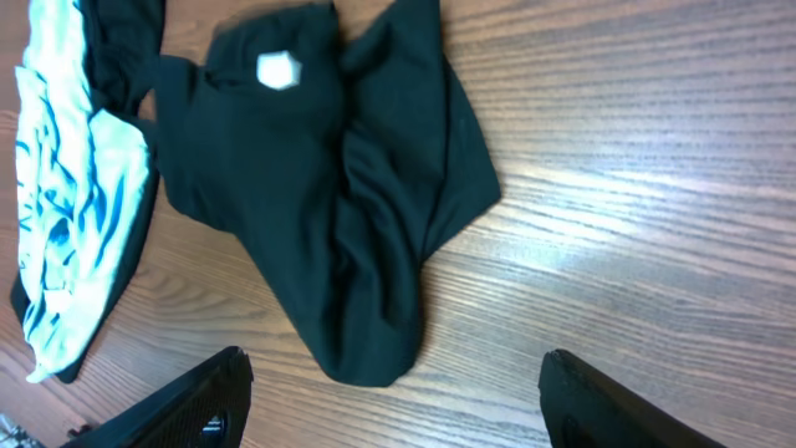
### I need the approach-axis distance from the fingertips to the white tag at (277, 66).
27.0 centimeters.

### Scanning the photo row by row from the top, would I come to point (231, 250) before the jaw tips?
Yes.

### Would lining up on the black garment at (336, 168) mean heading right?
No.

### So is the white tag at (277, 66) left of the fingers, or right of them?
Left.

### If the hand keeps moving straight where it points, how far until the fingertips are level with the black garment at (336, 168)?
21.2 centimeters.

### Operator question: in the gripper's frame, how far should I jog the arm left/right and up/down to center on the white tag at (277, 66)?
9.5 centimeters left, 5.1 centimeters up.

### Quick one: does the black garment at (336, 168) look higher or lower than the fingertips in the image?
Higher.

